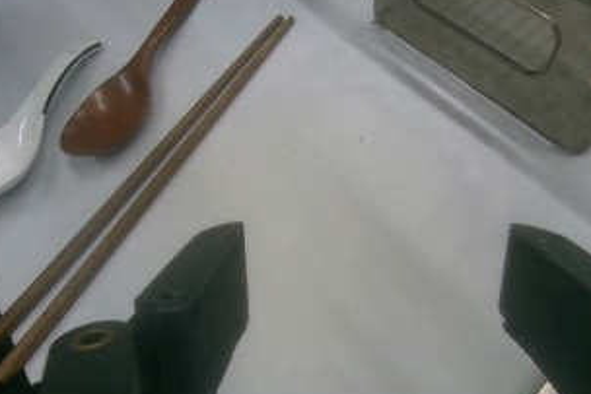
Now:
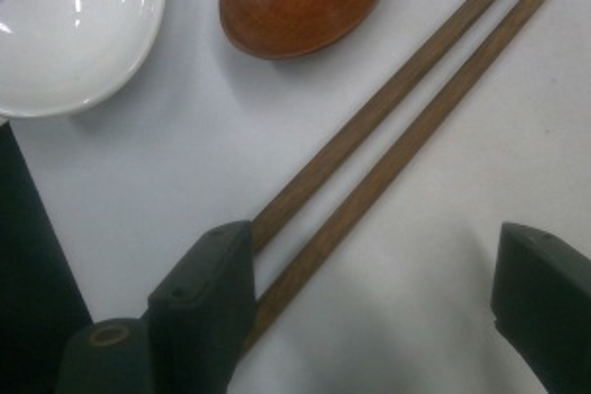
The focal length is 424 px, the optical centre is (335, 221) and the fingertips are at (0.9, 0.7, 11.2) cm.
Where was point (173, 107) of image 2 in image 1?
[45, 191]
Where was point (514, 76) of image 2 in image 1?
[213, 142]
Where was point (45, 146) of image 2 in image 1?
out of view
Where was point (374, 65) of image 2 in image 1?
[145, 151]
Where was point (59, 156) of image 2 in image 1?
out of view
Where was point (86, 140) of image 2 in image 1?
[0, 216]
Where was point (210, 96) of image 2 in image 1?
[65, 182]
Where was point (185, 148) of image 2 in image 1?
[51, 208]
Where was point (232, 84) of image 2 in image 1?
[76, 174]
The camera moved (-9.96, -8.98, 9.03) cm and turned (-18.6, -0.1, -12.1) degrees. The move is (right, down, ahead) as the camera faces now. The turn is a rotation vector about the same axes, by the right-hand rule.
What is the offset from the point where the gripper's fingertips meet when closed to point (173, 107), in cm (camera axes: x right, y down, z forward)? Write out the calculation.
In image 1: (45, 191)
Lens distortion: small
With the camera's turn undone = (45, 191) rotated by (18.6, 0.1, 12.1) degrees = (45, -24)
Parallax in y = -24 - 107 = -131 px
Pixels from centre = -24 - 221 = -245 px
Depth = (focal length * move down - pixels from centre * move ahead) / parallax = (424 * (-8.98) - (-245) * 9.03) / (-131) = (-3807.52 - (-2212.35)) / (-131) = -1595.17 / (-131) = 12.2 cm
Right of the camera = (x - centre x) * depth / focal length = (173 - 335) * 12.2 / 424 = -4.7 cm
Down from the camera = (y - centre y) * depth / focal length = (107 - 221) * 12.2 / 424 = -3.3 cm
Offset = (right, down, depth) - fingertips = (-4.7, -3.3, 12.2) - (0.9, 0.7, 11.2) = (-5.6, -4.0, 1.0) cm
Would the fingertips close on that exact spot? no
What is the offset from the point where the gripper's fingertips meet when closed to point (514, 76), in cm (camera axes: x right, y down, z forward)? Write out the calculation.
In image 1: (213, 142)
Lens distortion: small
With the camera's turn undone = (213, 142) rotated by (18.6, 0.1, 12.1) degrees = (235, -43)
Parallax in x = 235 - 514 = -279 px
Pixels from centre = 235 - 335 = -100 px
Depth = (focal length * move right - pixels from centre * move ahead) / parallax = (424 * (-9.96) - (-100) * 9.03) / (-279) = (-4223.04 - (-903)) / (-279) = -3320.04 / (-279) = 11.9 cm
Right of the camera = (x - centre x) * depth / focal length = (514 - 335) * 11.9 / 424 = 5.0 cm
Down from the camera = (y - centre y) * depth / focal length = (76 - 221) * 11.9 / 424 = -4.1 cm
Offset = (right, down, depth) - fingertips = (5.0, -4.1, 11.9) - (0.9, 0.7, 11.2) = (4.1, -4.8, 0.7) cm
Would the fingertips close on that exact spot? no
